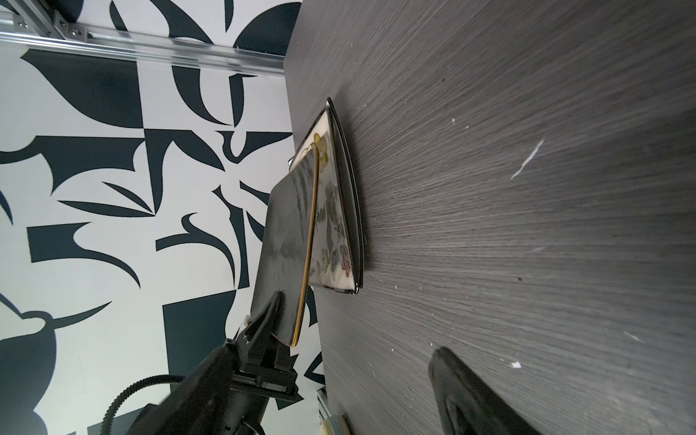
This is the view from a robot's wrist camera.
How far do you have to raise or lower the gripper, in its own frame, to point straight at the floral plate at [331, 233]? down by 8.0 centimeters
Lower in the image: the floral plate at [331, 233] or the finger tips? the finger tips
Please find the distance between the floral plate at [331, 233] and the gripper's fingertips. 24.8 centimeters
